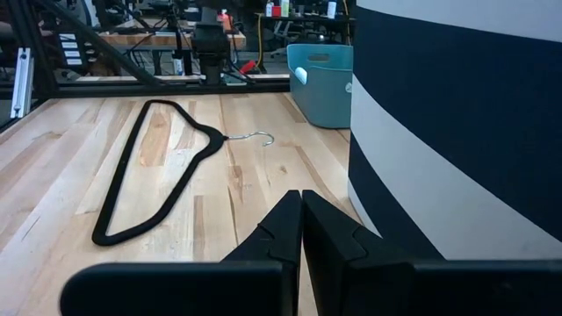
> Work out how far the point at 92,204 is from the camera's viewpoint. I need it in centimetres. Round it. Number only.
34
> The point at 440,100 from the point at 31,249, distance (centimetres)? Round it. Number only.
38
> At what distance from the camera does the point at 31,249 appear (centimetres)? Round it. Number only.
28
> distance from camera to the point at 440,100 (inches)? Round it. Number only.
6
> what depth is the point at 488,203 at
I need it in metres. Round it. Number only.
0.13
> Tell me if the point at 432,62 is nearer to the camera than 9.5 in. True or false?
True.
